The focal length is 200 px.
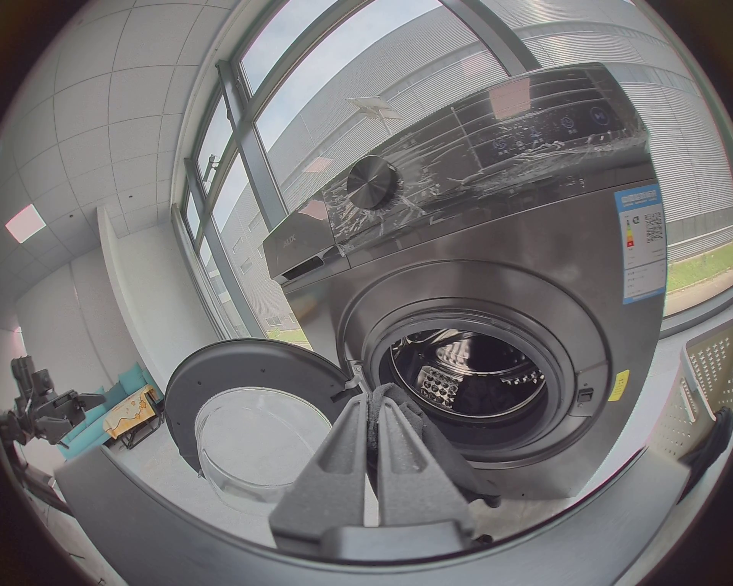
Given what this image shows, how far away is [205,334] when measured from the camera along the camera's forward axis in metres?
2.747

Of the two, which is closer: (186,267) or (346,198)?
(346,198)

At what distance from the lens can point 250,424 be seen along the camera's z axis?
10.70 inches

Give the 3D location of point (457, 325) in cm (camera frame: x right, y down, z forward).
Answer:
(11.1, 4.1, 22.4)

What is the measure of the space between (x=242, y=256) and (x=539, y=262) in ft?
7.497

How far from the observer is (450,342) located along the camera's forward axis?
56.7 centimetres

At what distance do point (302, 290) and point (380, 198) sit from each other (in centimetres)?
23.2

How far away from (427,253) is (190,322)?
3845mm

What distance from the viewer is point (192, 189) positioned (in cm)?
187.6

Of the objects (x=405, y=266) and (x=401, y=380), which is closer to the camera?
(x=405, y=266)

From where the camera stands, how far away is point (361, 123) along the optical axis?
0.769 meters

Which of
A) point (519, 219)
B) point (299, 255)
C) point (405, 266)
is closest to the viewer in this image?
point (519, 219)

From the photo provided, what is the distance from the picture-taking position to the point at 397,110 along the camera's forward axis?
0.663 m

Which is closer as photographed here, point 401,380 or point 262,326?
point 401,380

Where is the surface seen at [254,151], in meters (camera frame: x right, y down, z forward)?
(-0.789, -0.990, 1.108)

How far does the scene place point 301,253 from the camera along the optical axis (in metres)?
0.304

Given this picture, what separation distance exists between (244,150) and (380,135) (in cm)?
99.4

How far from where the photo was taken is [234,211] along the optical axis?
1.673 m

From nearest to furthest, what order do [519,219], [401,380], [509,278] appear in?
[519,219] → [509,278] → [401,380]

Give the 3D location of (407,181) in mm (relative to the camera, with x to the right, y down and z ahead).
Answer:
(42, -110, 182)

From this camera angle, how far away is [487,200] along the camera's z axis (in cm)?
15.1

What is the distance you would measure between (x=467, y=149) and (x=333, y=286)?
0.249m

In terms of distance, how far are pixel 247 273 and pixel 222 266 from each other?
1.642 ft
